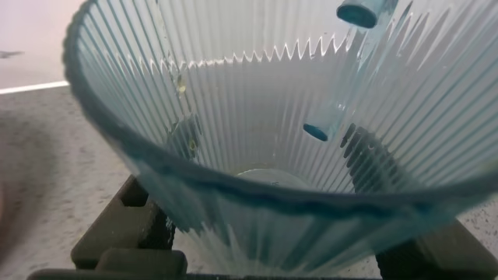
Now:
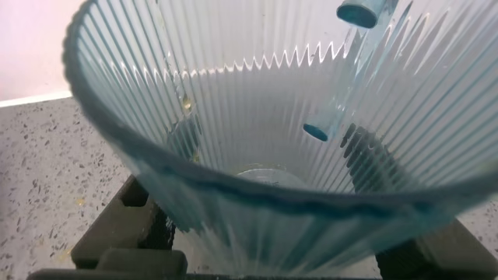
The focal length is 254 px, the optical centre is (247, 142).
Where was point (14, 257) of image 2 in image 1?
[73, 202]
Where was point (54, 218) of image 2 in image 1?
[100, 176]
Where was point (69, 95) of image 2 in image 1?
hidden
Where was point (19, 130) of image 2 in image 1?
[65, 107]
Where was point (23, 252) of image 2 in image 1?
[79, 199]
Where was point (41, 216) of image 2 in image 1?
[90, 174]
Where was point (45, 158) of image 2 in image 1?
[88, 130]
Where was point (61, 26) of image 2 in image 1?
hidden
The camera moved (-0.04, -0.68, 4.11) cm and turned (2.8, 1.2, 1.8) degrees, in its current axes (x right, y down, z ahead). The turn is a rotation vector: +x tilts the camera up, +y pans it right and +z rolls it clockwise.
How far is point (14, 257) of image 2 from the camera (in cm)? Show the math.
Same point in image 1: (73, 202)
Lens distortion: small
Corrected for the turn = (73, 202) rotated by (-2.8, -1.2, -1.8) degrees = (65, 222)
Shift in x = 65 - 14 = 51 px
Pixels from centre = 65 - 247 = -182 px
Depth = (focal length * move right - pixels from centre * move ahead) / shift = (254 * (-0.04) - (-182) * 4.11) / 51 = (-10.16 - (-748.02)) / 51 = 737.86 / 51 = 14.5 cm
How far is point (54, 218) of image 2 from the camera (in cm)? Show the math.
Same point in image 1: (100, 176)
Lens distortion: small
Corrected for the turn = (100, 176) rotated by (-2.8, -1.2, -1.8) degrees = (93, 194)
Shift in x = 93 - 54 = 39 px
Pixels from centre = 93 - 247 = -154 px
Depth = (focal length * move right - pixels from centre * move ahead) / shift = (254 * (-0.04) - (-154) * 4.11) / 39 = (-10.16 - (-632.94)) / 39 = 622.78 / 39 = 16.0 cm
